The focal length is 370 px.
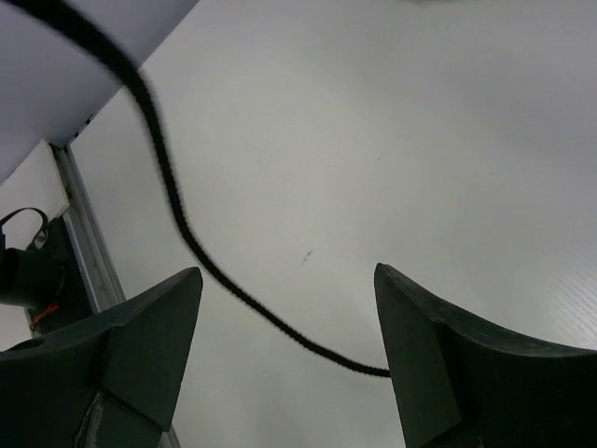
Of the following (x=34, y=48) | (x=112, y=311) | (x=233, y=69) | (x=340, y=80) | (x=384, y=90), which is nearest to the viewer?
(x=112, y=311)

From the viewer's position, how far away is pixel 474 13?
0.318 metres

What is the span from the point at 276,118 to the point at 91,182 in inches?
11.46

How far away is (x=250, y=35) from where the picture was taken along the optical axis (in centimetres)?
45.2

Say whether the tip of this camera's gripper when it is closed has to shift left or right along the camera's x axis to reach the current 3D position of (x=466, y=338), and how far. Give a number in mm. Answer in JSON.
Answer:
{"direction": "right", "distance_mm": 39}

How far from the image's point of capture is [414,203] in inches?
11.22

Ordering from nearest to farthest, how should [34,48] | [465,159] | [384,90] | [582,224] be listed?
[582,224], [465,159], [384,90], [34,48]

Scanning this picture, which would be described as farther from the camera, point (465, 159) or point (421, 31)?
point (421, 31)

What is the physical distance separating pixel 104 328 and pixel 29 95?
64.3 centimetres

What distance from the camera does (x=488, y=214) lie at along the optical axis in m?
0.258

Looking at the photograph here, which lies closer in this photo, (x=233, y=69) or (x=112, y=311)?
(x=112, y=311)

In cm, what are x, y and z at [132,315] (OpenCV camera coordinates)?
(-4.3, 2.3, 9.4)

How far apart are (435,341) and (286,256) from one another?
241 millimetres

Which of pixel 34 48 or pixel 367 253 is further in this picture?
pixel 34 48

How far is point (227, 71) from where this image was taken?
1.468 feet

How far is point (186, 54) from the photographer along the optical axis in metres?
0.502

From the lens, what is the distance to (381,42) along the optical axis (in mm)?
355

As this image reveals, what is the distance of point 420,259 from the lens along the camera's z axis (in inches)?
10.59

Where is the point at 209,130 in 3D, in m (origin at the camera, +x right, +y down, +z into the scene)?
(-0.105, -0.112, 0.426)

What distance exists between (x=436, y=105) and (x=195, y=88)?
0.995ft

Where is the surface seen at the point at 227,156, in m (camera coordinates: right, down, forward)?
(-0.079, -0.076, 0.397)

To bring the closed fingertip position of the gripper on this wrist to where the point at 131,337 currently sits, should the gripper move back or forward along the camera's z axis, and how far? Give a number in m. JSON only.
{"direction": "back", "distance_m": 0.061}

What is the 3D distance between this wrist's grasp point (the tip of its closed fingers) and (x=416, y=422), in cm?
7.1

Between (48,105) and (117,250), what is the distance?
0.328 m

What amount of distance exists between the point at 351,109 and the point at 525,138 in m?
0.148

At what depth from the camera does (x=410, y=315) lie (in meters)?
0.101

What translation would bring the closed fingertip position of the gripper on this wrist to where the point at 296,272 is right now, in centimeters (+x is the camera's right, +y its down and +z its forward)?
(0.2, 1.9, 16.3)
